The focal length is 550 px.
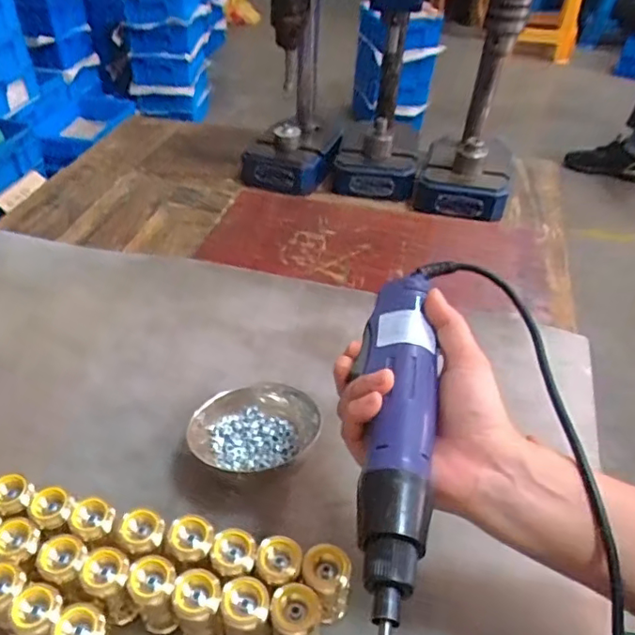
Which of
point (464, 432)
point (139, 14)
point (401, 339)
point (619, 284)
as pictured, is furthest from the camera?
point (139, 14)

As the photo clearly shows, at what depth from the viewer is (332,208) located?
2.596ft

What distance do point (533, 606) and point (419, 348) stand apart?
22.8 cm

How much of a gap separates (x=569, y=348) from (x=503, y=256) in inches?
6.16

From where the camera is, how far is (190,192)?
852mm

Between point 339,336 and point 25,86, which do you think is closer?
point 339,336

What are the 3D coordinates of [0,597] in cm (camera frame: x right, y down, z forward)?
(-20.7, 18.3, 32.5)

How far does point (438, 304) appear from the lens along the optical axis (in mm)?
354

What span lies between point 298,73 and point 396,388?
26.41 inches

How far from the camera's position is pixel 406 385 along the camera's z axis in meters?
0.317

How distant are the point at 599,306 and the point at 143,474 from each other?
1367mm

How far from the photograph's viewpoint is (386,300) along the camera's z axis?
372mm

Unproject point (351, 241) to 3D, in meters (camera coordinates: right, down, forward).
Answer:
(0.042, -0.095, 0.732)

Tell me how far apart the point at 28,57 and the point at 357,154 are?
133.8 centimetres

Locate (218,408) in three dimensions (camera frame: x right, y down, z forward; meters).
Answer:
(-0.089, 0.082, 0.481)

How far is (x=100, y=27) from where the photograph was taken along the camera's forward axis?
1933mm

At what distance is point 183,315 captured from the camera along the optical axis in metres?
0.600

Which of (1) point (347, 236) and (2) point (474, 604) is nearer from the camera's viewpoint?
(2) point (474, 604)

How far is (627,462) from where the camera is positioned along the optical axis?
1.265m

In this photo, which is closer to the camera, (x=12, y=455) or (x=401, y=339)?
(x=401, y=339)

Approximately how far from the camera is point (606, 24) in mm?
2404

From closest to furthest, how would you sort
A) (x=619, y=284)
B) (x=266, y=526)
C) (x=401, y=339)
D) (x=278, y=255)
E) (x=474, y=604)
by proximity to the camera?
(x=401, y=339)
(x=474, y=604)
(x=266, y=526)
(x=278, y=255)
(x=619, y=284)

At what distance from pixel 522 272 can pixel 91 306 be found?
0.506m
